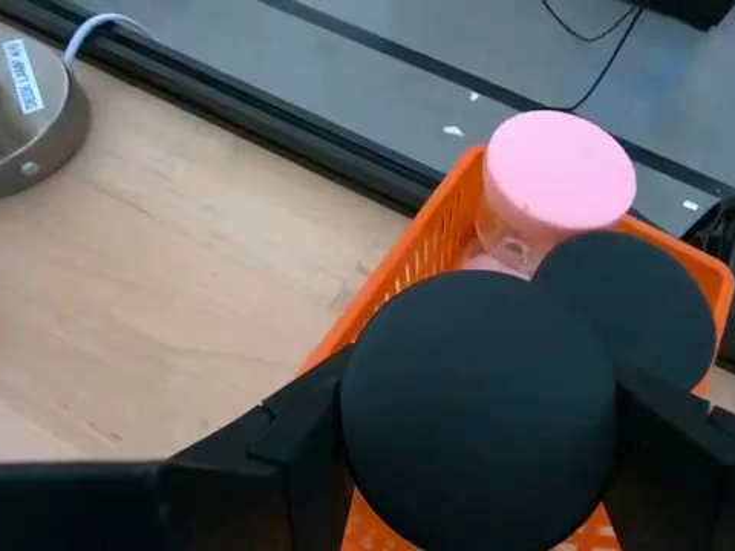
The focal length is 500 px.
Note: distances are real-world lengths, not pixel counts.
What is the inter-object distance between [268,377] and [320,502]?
0.464 ft

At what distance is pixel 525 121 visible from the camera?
0.477ft

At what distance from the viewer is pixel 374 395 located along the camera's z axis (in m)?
0.08

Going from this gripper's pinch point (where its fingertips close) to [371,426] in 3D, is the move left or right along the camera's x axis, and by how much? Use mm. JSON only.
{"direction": "left", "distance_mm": 21}

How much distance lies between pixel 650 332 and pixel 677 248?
94mm

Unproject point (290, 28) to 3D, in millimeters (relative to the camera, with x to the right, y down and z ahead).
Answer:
(-250, -815, 1672)

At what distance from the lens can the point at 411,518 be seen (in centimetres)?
7.4

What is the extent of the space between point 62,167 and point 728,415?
292 mm

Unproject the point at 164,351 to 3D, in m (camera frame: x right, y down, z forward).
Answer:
(-0.084, 0.032, 0.216)

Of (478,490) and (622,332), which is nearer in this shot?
(478,490)

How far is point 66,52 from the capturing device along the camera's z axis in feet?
0.90

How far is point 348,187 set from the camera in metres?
0.26

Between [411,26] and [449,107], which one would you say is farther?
[411,26]

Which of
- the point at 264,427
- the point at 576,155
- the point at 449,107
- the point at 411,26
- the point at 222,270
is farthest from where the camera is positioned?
the point at 411,26

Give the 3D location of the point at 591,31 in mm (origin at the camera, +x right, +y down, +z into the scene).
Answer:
(820, -895, 1737)

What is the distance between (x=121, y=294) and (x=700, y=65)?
2085 millimetres

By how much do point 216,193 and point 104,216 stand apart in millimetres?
52

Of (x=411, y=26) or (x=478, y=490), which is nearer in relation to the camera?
(x=478, y=490)

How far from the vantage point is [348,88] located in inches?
60.62

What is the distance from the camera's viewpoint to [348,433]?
7.9 cm

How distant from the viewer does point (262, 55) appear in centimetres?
159.7

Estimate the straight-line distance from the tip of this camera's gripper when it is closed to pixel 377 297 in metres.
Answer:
0.07

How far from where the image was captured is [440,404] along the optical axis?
0.257 feet

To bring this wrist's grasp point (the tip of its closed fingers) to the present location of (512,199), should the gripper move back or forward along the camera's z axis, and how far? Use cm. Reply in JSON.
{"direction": "forward", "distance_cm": 2.6}

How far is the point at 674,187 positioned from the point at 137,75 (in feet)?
4.90

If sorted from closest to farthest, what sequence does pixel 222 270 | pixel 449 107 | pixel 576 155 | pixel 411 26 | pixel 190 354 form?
1. pixel 576 155
2. pixel 190 354
3. pixel 222 270
4. pixel 449 107
5. pixel 411 26

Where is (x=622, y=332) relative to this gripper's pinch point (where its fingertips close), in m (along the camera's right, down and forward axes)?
(0.037, -0.006, 0.002)
